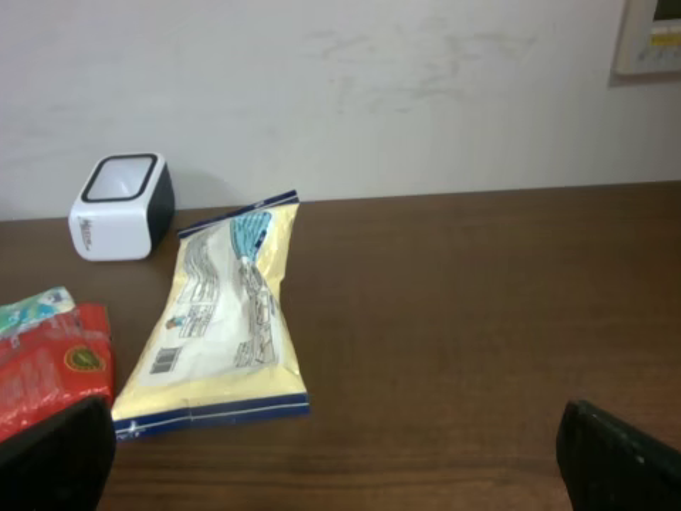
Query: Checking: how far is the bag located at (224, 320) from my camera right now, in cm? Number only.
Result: 35.7
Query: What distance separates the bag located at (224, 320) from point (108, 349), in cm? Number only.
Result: 9.4
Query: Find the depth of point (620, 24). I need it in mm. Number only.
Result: 533
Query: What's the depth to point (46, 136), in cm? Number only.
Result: 59.2
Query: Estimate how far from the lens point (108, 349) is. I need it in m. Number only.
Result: 0.356
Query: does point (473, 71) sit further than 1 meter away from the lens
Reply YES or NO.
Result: NO
